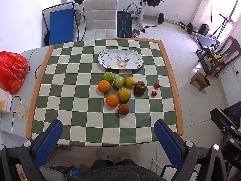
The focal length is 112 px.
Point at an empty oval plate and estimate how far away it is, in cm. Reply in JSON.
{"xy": [121, 58], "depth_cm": 69.5}
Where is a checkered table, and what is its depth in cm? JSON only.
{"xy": [78, 133], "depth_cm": 50.8}
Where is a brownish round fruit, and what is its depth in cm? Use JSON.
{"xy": [123, 109], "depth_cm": 51.3}
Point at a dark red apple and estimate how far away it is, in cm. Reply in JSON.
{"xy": [140, 86], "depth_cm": 55.5}
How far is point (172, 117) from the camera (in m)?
0.53
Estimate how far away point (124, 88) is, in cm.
61.3
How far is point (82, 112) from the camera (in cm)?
55.5
